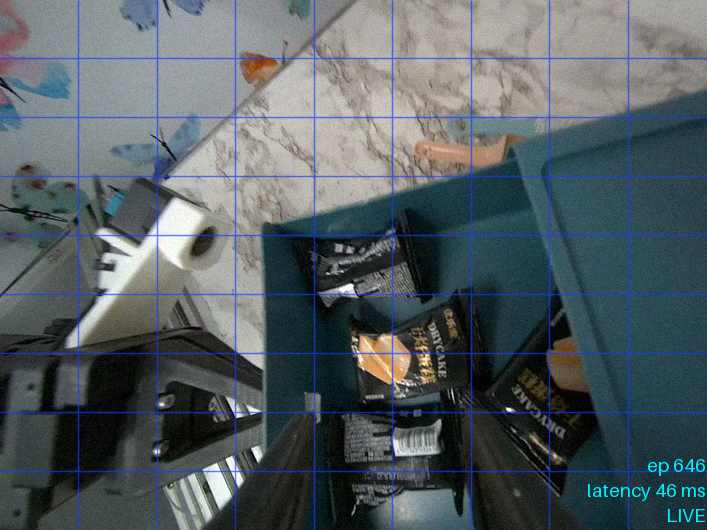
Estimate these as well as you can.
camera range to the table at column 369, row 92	16.8 inches
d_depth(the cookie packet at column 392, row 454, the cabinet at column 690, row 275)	2.6 inches
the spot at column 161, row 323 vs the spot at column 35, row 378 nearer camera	The spot at column 35, row 378
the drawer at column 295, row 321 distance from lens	6.7 inches
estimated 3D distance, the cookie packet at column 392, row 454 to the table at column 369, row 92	16.7 inches
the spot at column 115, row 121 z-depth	19.2 inches
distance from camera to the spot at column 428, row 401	6.3 inches
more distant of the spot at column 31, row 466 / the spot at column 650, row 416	The spot at column 31, row 466
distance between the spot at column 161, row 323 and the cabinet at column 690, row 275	9.5 inches
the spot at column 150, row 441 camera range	5.9 inches
